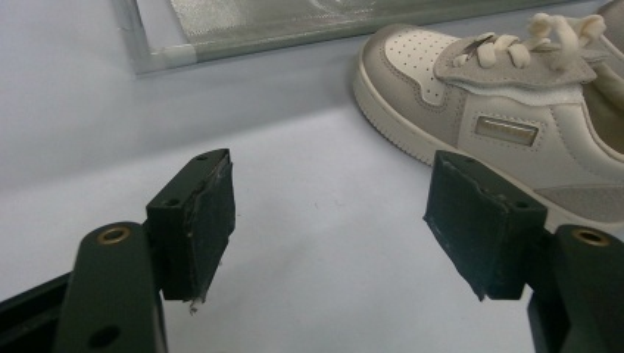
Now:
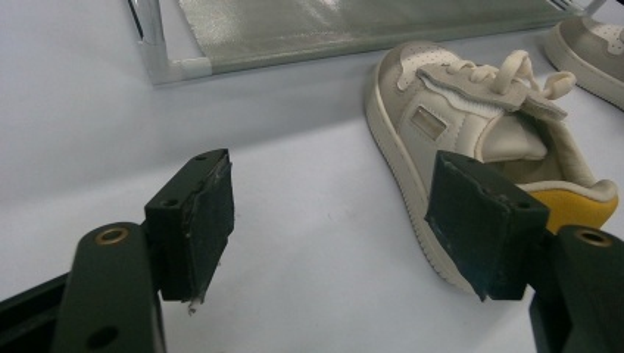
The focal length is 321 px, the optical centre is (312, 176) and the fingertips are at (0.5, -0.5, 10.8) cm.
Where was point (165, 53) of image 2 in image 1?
[145, 41]
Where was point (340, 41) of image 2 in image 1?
[334, 24]
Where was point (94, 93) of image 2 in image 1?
[76, 84]
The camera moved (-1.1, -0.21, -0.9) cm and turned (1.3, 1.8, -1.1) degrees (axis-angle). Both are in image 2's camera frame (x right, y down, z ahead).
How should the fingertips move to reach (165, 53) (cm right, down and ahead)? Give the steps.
Same point in image 1: (145, 41)
Lens distortion: small
Without the rotation = (145, 41) rotated by (-1.3, -1.8, 1.1) degrees = (136, 44)
Disparity in x = 136 - 165 = -29 px
Pixels from centre = 136 - 312 = -176 px
Depth = (focal length · move right - pixels from centre · move ahead) / disparity = (321 · (-1.1) - (-176) · (-0.9)) / (-29) = (-353.1 - 158.4) / (-29) = -511.5 / (-29) = 17.6 cm
Right of the camera = (x - centre x) · depth / focal length = (165 - 312) · 17.6 / 321 = -8.1 cm
Down from the camera = (y - centre y) · depth / focal length = (53 - 176) · 17.6 / 321 = -6.7 cm
From the fingertips = (right, down, depth) - fingertips = (-8.1, -6.7, 17.6) - (0.5, -0.5, 10.8) = (-8.6, -6.2, 6.8) cm
If I closed now, would that point be between the fingertips? no
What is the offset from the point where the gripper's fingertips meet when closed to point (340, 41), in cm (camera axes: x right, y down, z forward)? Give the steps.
Same point in image 1: (334, 24)
Lens distortion: small, but there's too little parallax to triangulate reliably
Estimated depth ≈ 23.9 cm
Right of the camera = (x - centre x) · depth / focal length = (340 - 312) · 23.9 / 321 = 2.1 cm
Down from the camera = (y - centre y) · depth / focal length = (41 - 176) · 23.9 / 321 = -10.1 cm
From the fingertips = (right, down, depth) - fingertips = (2.1, -10.1, 23.9) - (0.5, -0.5, 10.8) = (1.6, -9.6, 13.1) cm
If I closed now, would that point be between the fingertips? no
